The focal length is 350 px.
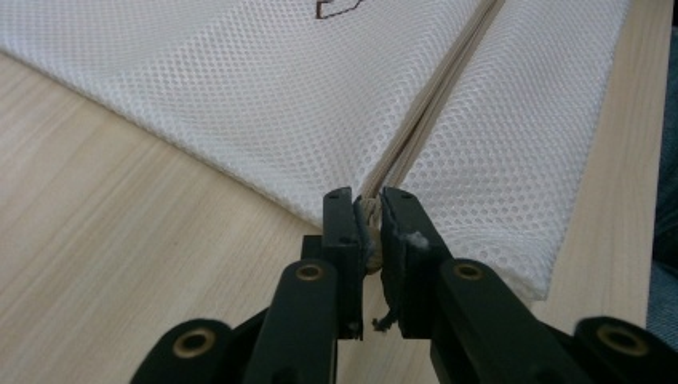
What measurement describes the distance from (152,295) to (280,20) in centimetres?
16.0

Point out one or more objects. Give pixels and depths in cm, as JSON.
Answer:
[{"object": "zipper", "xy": [432, 104], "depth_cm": 17.6}]

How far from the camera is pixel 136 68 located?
179 millimetres

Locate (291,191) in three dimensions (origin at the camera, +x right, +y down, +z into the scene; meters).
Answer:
(-0.020, 0.000, 0.150)

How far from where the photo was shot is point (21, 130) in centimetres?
16.0

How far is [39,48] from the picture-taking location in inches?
7.12

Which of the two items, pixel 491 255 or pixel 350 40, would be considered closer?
pixel 491 255

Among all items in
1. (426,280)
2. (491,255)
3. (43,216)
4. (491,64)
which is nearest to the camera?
(426,280)

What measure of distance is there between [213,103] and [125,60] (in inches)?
2.20

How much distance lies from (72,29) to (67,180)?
0.095 metres

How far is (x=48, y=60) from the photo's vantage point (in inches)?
7.00

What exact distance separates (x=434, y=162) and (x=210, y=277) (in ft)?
0.341

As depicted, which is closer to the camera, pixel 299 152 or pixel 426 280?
pixel 426 280

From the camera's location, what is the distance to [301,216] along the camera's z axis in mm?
146

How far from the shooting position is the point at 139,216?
5.74 inches

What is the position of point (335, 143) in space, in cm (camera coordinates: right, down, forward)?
(-0.2, -2.3, 16.7)

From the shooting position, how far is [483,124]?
0.167 metres

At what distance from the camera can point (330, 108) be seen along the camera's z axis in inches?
6.94
